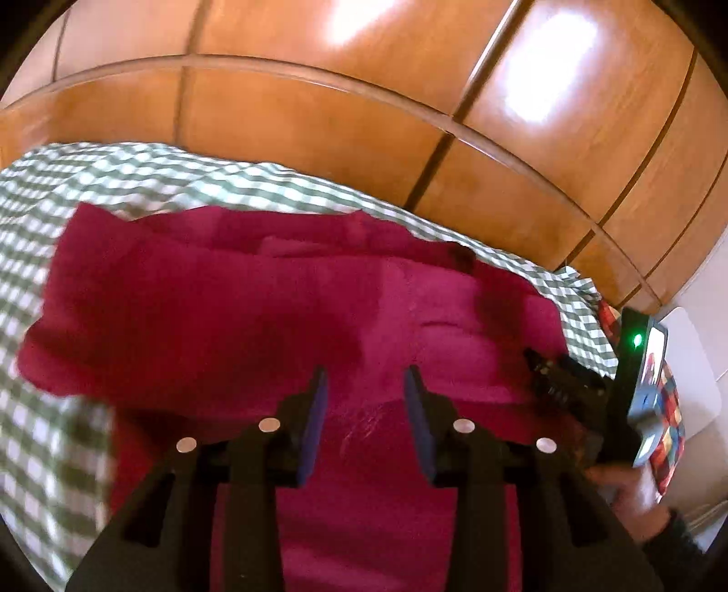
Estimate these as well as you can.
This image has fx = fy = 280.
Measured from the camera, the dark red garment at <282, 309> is 177 millimetres away.
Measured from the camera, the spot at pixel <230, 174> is 288 millimetres away.
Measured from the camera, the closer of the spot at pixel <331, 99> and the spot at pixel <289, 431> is the spot at pixel <289, 431>.
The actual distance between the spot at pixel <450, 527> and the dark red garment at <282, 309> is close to 185 millimetres.
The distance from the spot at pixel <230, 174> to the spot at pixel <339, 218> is 157 millimetres.
